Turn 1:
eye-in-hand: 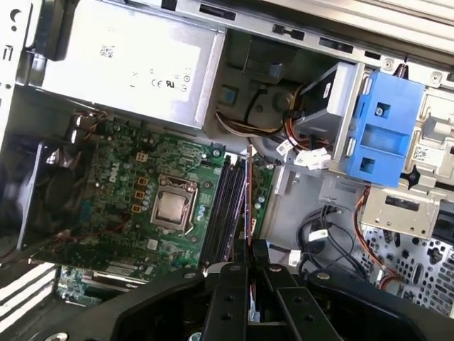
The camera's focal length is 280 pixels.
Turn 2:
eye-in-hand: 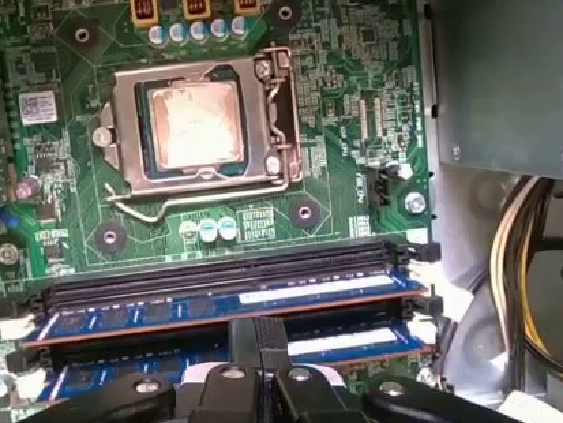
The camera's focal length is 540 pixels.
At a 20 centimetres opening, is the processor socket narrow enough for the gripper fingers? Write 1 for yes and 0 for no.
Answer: 1
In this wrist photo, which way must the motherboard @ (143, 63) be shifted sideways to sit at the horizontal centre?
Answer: right
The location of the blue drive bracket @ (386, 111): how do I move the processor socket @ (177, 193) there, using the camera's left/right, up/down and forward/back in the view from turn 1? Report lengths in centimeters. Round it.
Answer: right by 19; up by 7; back by 15
